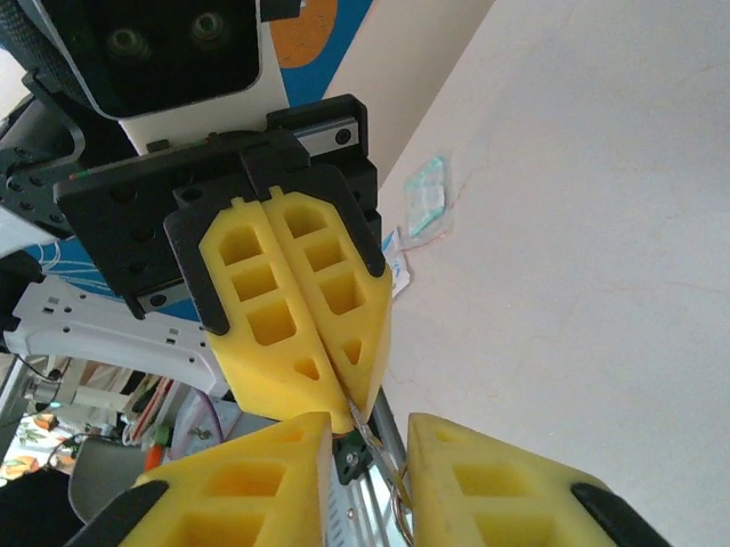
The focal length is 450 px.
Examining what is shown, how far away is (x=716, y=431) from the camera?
21.9 cm

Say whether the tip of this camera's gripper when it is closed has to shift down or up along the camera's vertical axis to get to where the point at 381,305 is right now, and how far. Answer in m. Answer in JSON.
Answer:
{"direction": "up", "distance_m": 0.025}

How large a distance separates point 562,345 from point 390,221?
33.8 centimetres

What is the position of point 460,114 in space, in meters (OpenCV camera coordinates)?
(0.122, -0.200, 0.561)

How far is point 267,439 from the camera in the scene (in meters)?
0.078

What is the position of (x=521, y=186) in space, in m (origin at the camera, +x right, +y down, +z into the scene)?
(0.146, -0.080, 0.411)

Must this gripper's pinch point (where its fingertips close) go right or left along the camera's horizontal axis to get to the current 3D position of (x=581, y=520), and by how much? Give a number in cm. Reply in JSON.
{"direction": "right", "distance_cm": 2.6}

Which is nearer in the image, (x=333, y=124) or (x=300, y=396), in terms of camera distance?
(x=300, y=396)

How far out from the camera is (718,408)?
0.728 ft

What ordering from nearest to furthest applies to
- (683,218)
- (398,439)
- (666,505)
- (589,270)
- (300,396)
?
1. (300,396)
2. (666,505)
3. (683,218)
4. (589,270)
5. (398,439)

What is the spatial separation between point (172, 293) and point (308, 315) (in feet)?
0.261

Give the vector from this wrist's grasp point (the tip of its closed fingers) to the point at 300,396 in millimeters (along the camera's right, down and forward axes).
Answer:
(-16, -5, 11)

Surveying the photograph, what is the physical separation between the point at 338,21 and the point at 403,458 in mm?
566

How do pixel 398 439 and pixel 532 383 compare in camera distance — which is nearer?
pixel 532 383

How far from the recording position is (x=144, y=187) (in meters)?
0.128

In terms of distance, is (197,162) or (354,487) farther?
(354,487)

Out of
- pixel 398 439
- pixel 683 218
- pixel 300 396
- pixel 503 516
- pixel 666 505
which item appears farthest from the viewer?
pixel 398 439

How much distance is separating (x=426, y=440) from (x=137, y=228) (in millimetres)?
109

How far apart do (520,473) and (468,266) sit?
37.8 centimetres

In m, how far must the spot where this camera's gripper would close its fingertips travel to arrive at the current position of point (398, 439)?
0.355

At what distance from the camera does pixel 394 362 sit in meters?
0.483

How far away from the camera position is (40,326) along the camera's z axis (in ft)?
1.265

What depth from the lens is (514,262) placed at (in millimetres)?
382

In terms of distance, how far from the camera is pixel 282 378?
0.105 meters

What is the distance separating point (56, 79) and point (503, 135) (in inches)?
15.66

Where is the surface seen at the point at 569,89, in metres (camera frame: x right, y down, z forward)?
(0.188, -0.167, 0.403)

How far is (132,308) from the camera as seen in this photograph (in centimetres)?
16.3
